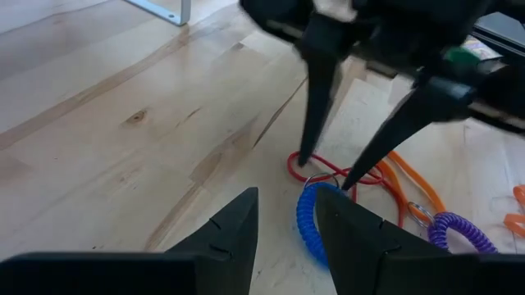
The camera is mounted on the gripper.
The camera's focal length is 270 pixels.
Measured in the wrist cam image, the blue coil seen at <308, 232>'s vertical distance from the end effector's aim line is 4.5 centimetres down.
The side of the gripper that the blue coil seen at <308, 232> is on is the right.
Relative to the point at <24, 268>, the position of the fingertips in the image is higher.
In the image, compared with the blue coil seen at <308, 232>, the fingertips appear higher.
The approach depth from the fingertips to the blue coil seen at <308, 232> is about 3.6 centimetres.
